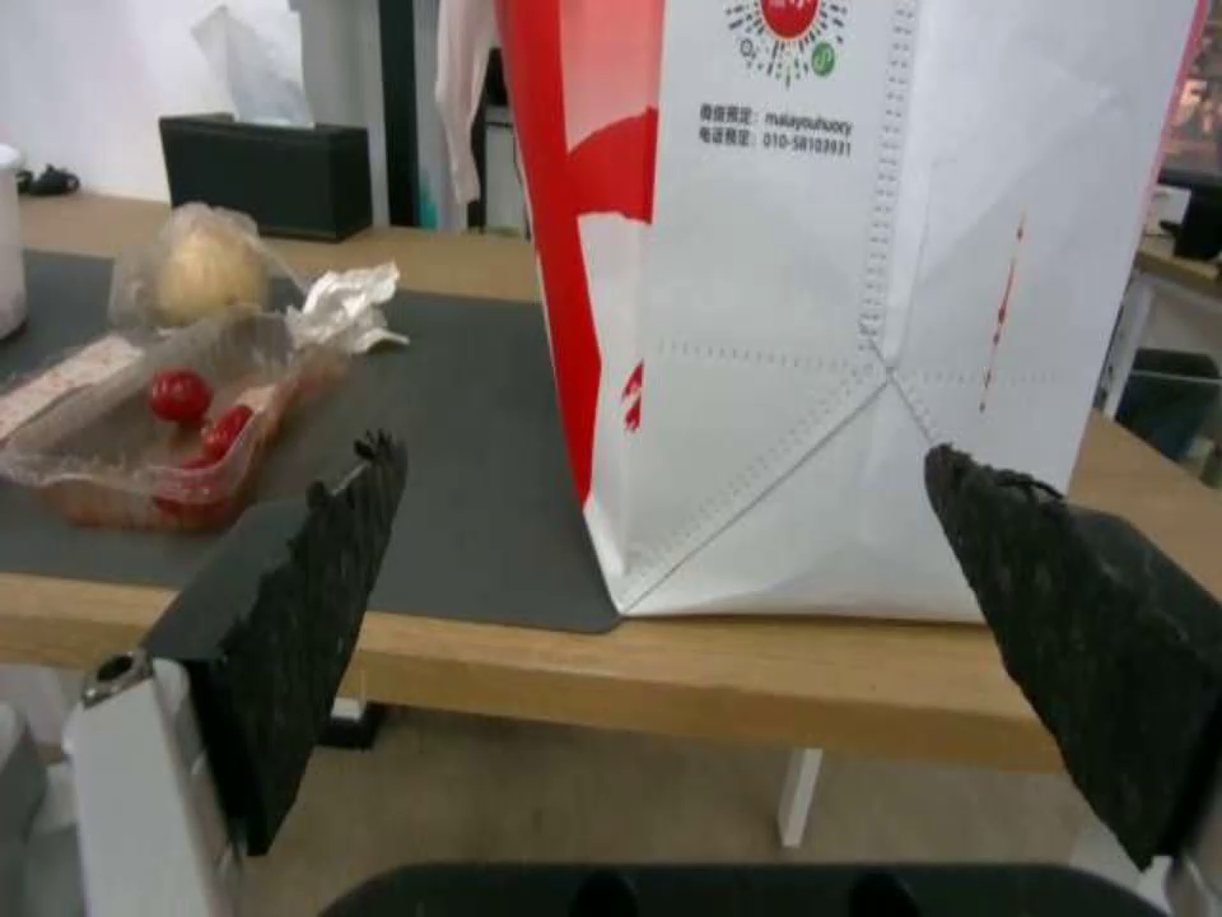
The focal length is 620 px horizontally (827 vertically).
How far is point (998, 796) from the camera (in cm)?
123.4
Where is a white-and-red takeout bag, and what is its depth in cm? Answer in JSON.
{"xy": [838, 227], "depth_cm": 23.7}
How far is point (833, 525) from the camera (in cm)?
26.2
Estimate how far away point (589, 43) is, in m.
0.244
